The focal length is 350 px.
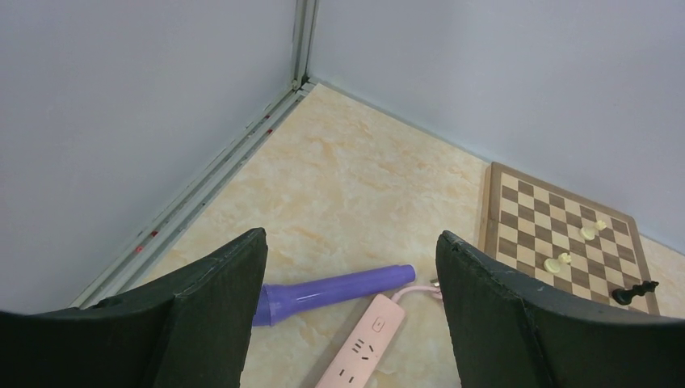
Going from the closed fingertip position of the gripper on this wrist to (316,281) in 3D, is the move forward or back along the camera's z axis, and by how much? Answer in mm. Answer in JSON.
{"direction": "forward", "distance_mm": 295}

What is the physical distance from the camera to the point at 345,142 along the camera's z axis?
25.25 inches

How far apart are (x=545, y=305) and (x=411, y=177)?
56.3 cm

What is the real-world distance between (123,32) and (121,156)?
142mm

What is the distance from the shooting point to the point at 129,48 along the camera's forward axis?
13.78 inches

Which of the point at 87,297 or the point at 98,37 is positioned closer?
the point at 98,37

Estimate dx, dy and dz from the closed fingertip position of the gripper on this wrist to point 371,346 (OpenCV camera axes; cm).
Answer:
(2.7, 16.1, 26.3)

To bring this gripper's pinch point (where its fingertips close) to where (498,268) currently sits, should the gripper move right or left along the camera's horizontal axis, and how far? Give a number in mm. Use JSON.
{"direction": "right", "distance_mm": 43}

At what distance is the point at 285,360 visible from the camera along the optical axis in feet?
1.349

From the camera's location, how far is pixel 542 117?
2.026 feet

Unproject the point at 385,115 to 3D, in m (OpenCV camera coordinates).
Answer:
(0.076, -0.159, 0.711)

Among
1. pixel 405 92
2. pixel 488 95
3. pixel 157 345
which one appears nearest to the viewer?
pixel 157 345

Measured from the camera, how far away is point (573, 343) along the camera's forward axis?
2.22 inches

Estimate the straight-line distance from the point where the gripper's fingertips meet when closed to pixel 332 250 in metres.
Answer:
0.365

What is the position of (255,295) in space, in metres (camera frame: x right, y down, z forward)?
(-0.036, 0.039, 0.135)

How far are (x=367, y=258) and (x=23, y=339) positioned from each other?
0.481 m

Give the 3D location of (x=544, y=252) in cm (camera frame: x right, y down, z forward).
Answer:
(31.6, 9.4, 55.9)

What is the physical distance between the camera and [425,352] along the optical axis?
45.1cm

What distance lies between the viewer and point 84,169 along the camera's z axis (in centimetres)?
36.7

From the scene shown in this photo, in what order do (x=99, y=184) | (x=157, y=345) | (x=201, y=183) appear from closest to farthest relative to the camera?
(x=157, y=345), (x=99, y=184), (x=201, y=183)

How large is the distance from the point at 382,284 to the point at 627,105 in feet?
1.589

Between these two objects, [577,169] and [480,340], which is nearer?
[480,340]

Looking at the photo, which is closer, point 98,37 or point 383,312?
point 98,37

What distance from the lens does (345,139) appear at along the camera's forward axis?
0.647m

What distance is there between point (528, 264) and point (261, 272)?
0.512 meters

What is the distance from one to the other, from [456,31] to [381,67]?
0.511ft

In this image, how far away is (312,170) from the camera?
1.927ft
